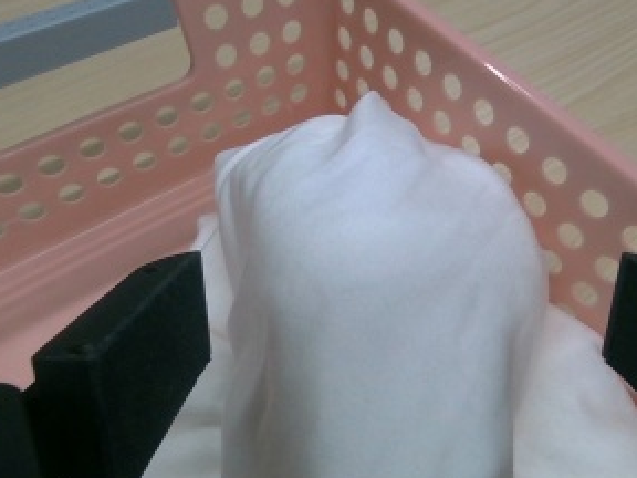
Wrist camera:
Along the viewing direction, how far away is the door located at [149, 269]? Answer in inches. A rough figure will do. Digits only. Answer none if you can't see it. none
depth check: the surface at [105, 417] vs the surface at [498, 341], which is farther surface at [498, 341]
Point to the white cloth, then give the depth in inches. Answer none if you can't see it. [383, 310], 4 in
